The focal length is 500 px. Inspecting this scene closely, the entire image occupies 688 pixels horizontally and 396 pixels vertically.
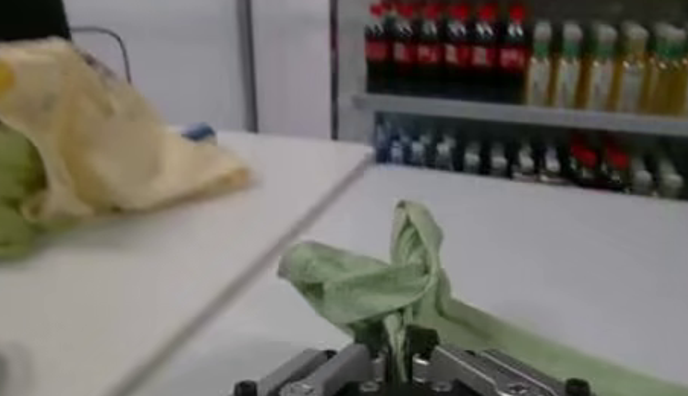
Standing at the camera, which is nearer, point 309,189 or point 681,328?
point 681,328

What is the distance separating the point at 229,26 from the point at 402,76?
1102 millimetres

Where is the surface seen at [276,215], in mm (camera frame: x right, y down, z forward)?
(-64, 17, 478)

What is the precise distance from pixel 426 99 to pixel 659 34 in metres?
0.575

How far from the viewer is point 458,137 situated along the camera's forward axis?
1540mm

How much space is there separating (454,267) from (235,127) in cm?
205.7

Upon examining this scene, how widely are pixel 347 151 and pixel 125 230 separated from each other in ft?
1.009

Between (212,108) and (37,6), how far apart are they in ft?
4.392

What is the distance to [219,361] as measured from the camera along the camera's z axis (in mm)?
291

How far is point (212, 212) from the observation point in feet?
1.595

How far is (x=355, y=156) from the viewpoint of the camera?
0.647 meters

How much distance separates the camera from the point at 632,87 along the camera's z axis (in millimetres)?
1185

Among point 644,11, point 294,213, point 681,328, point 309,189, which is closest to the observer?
point 681,328

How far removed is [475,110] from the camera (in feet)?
4.263

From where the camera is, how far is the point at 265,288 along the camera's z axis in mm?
362

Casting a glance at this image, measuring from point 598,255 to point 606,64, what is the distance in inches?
38.12

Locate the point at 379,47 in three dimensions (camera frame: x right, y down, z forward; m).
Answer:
(0.097, -0.402, 1.363)

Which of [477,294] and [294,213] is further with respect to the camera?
[294,213]

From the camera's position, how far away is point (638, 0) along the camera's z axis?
1398 mm

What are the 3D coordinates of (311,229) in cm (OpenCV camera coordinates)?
(-2.9, 2.8, 45.5)

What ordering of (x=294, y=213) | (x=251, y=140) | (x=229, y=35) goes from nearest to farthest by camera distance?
(x=294, y=213) → (x=251, y=140) → (x=229, y=35)

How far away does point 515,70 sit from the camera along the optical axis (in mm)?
1273
